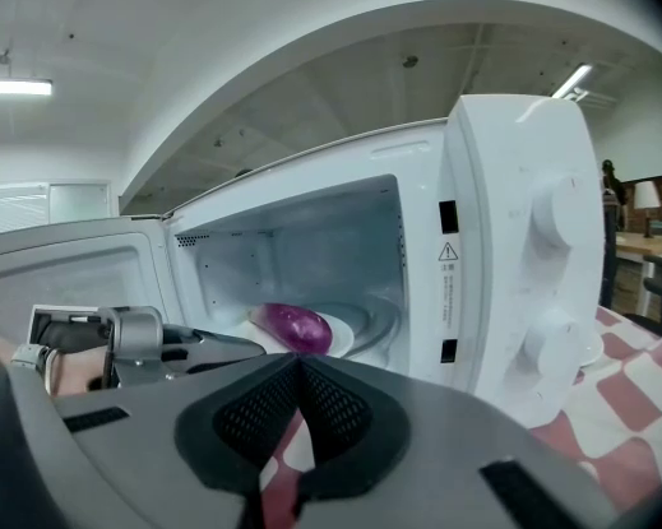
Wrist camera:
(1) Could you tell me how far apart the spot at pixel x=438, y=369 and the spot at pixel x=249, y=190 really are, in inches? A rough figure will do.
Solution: 9in
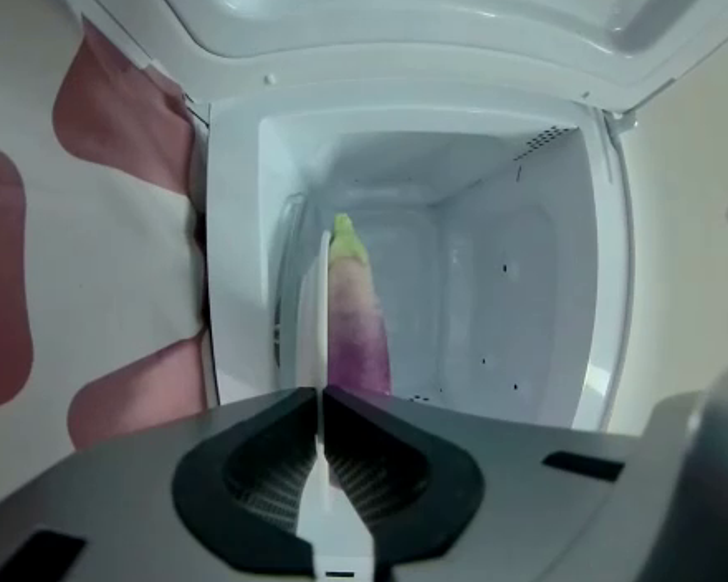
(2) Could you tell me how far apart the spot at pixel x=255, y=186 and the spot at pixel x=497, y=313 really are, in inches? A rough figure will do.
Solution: 10in
